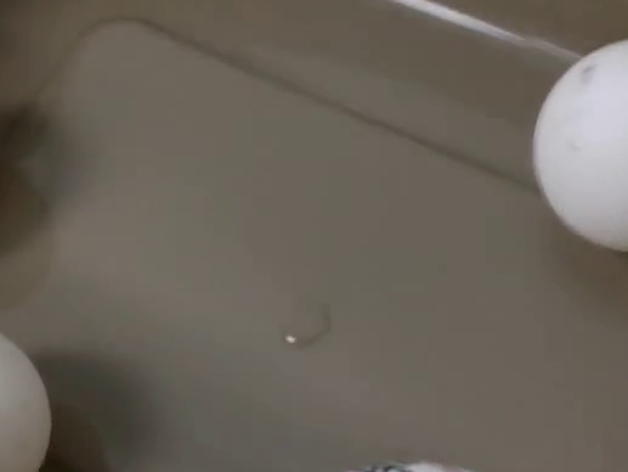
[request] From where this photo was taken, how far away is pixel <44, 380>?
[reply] I'd say 23 centimetres.
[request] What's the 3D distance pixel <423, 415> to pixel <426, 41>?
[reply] The distance is about 9 centimetres.
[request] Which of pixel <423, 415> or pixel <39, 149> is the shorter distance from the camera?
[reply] That would be pixel <423, 415>.
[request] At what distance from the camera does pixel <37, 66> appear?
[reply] Its depth is about 27 centimetres.
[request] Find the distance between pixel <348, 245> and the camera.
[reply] Pixel <348, 245> sits about 23 centimetres away.
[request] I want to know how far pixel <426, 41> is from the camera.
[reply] 25 centimetres.
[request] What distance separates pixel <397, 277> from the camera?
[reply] I'd estimate 23 centimetres.
